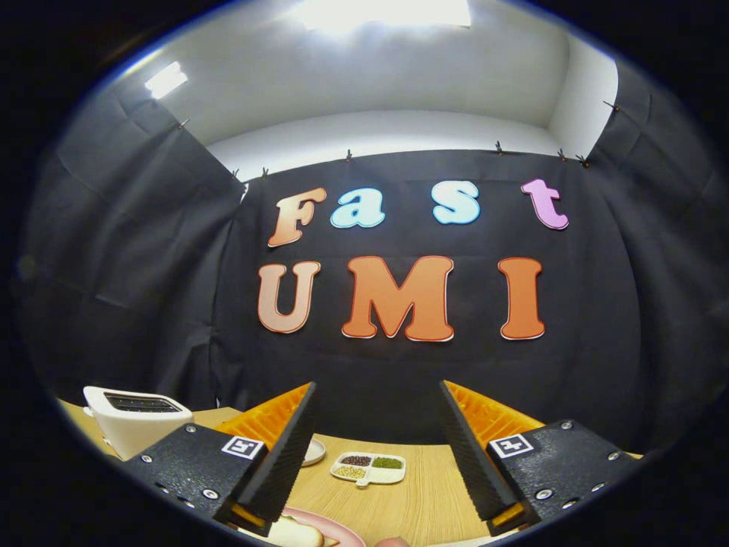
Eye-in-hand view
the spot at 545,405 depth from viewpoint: 52.0 centimetres
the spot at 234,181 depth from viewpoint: 129.7 centimetres
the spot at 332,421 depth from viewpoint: 71.6 centimetres
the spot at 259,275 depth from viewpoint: 105.8 centimetres
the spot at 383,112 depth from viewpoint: 153.2 centimetres
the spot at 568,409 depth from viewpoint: 48.0 centimetres
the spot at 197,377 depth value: 83.7 centimetres
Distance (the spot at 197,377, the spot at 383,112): 225.6 centimetres
